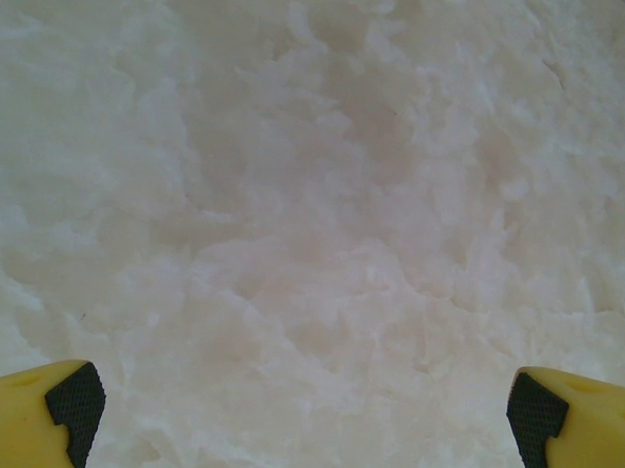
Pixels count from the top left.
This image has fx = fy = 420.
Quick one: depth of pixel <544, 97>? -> The depth of pixel <544, 97> is 30.1 centimeters.
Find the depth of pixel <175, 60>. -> Seen from the camera, pixel <175, 60> lies at a depth of 20.2 centimeters.
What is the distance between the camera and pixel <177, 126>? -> The estimated depth of pixel <177, 126> from the camera is 19.8 centimeters.
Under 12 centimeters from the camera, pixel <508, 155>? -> no
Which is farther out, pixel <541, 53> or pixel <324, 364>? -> Between pixel <324, 364> and pixel <541, 53>, the one that lies farther from the camera is pixel <541, 53>.
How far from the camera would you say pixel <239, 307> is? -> The range from the camera to pixel <239, 307> is 19.8 centimeters.
